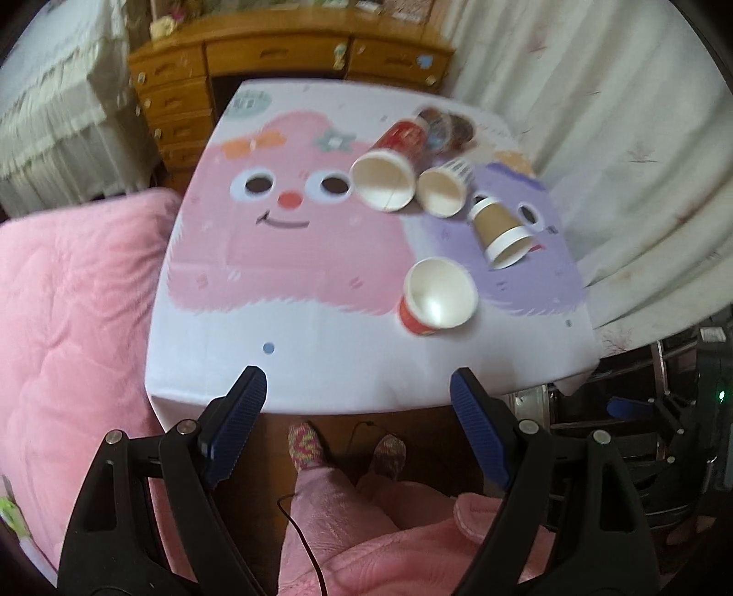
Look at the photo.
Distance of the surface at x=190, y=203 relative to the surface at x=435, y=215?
approximately 395mm
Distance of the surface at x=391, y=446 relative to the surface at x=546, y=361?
approximately 732mm
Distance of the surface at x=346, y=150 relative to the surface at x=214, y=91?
approximately 1014mm
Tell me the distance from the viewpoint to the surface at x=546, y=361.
approximately 365mm
